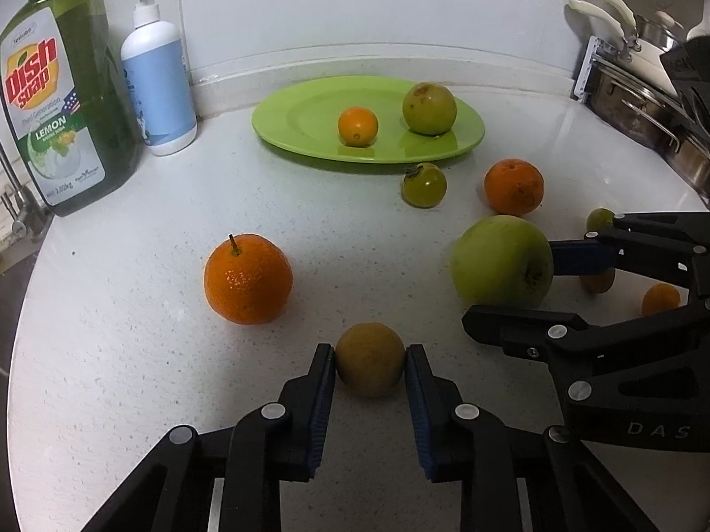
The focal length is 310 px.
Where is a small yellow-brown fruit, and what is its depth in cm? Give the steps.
Position in the image: (369, 351)
Edges: (367, 322), (374, 398)
Apparent span = sqrt((374 - 367)**2 + (398 - 322)**2) = 76 px
Actual span ~ 2.9 cm
Depth = focal length * actual span / apparent span = 310 * 2.9 / 76 = 11.8 cm
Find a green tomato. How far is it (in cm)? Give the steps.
Position in the image: (424, 185)
Edges: (404, 178), (445, 194)
Apparent span = sqrt((445 - 404)**2 + (194 - 178)**2) = 44 px
Actual span ~ 2.8 cm
Depth = focal length * actual span / apparent span = 310 * 2.8 / 44 = 19.7 cm
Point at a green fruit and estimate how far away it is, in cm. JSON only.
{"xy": [429, 102], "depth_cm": 22.7}
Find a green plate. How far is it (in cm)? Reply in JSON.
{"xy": [292, 125], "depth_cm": 25.4}
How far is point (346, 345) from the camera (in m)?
0.11
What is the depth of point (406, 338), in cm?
14.0
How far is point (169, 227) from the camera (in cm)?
18.0
